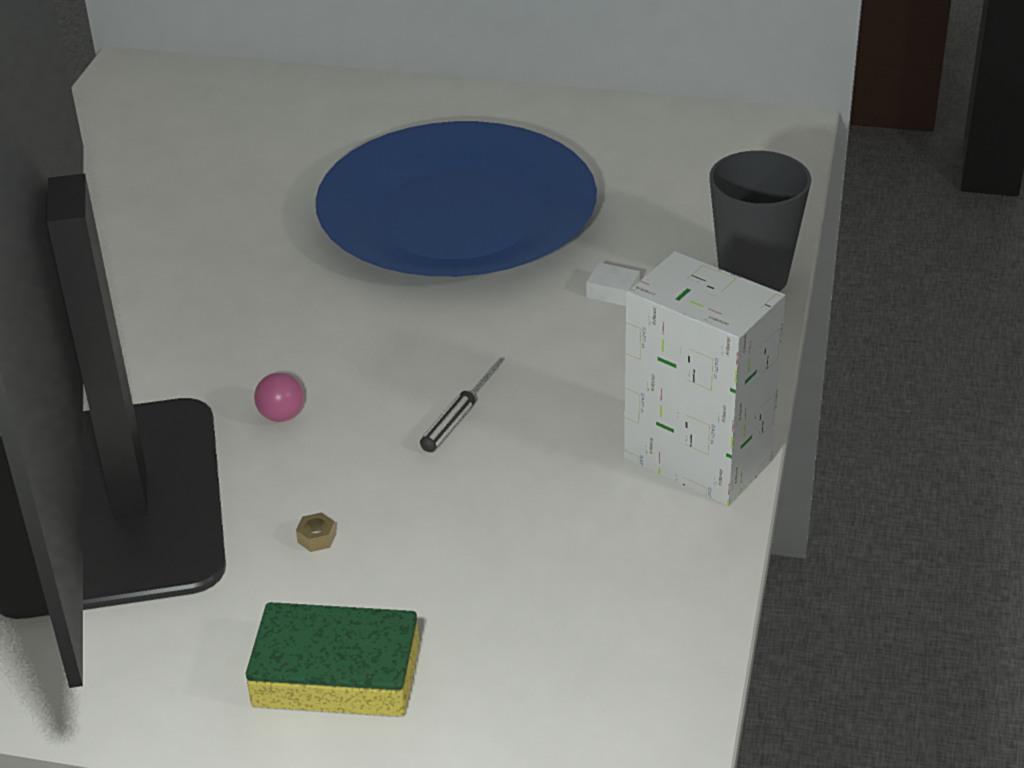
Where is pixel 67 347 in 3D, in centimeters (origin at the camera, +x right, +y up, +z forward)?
(-30.1, 2.5, 124.9)

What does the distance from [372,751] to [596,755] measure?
148 mm

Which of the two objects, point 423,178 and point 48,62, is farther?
point 423,178

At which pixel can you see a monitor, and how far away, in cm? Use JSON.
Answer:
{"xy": [46, 368], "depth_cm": 112.4}

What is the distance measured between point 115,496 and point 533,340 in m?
0.384

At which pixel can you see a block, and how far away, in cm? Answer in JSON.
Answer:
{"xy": [611, 283], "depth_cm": 159.2}

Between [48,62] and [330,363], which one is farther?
[330,363]

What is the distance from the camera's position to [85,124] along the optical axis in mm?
1856

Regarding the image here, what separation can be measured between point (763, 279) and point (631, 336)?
0.861 ft

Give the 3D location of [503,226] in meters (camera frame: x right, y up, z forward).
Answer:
(-0.008, 0.144, 1.686)

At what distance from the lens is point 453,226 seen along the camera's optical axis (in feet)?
5.540

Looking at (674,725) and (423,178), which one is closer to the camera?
(674,725)

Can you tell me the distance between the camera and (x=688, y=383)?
4.425ft

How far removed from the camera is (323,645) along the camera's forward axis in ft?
4.103

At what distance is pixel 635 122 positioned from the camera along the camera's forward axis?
5.999 ft

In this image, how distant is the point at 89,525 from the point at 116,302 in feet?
0.974

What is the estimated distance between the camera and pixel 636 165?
1767 mm

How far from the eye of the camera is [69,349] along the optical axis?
49.59 inches

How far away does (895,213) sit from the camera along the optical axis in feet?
9.167
